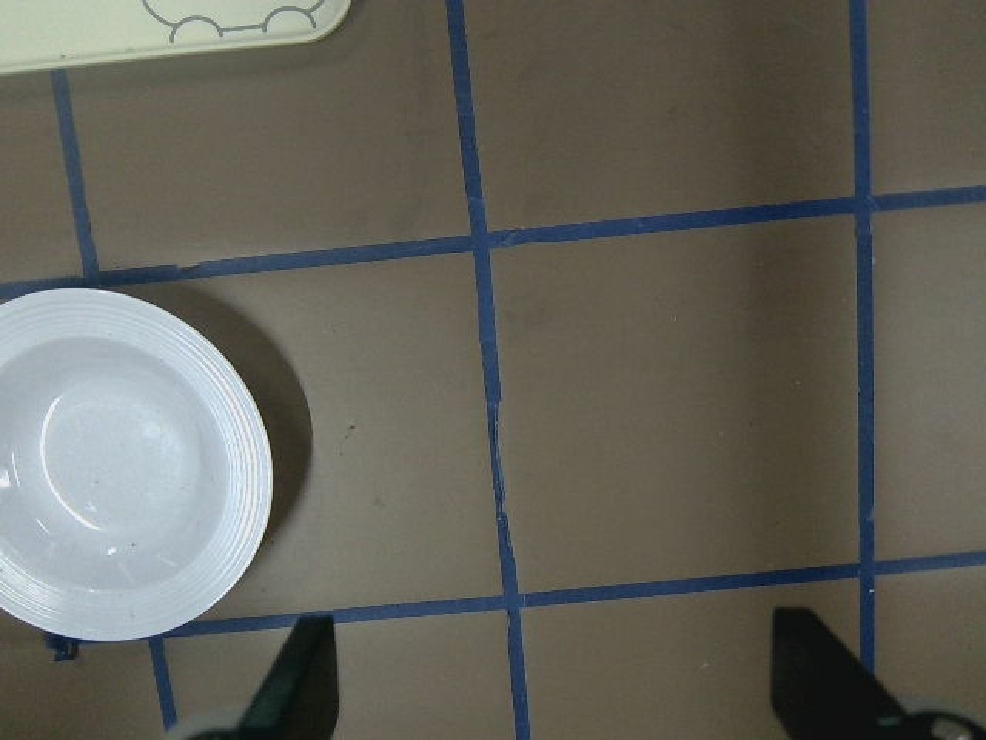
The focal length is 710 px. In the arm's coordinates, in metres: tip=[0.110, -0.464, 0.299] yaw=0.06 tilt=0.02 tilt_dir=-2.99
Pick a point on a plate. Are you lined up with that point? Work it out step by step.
Plate: pixel (134, 450)
Going straight down, the gripper lands at: (523, 415)
Gap right in the picture ≈ -0.252 m
Gap up in the picture ≈ -0.019 m
Picture right, in the arm's axes = (cos(yaw), sin(yaw)) = (cos(0.06), sin(0.06)) = (0.998, 0.060)
Picture up, in the arm's axes = (-sin(yaw), cos(yaw)) = (-0.060, 0.998)
Move = gap right * picture right + gap up * picture up = -0.252 * (0.998, 0.060) + (-0.019) * (-0.060, 0.998) = (-0.250, -0.034) m
Goal = tip + move = (0.110, -0.464) + (-0.250, -0.034) = (-0.140, -0.498) m
Distance to move = sqrt((-0.250)^2 + (-0.034)^2) = 0.252 m
Lined up (within 0.02 m)? 0.252 >= 0.02, so no
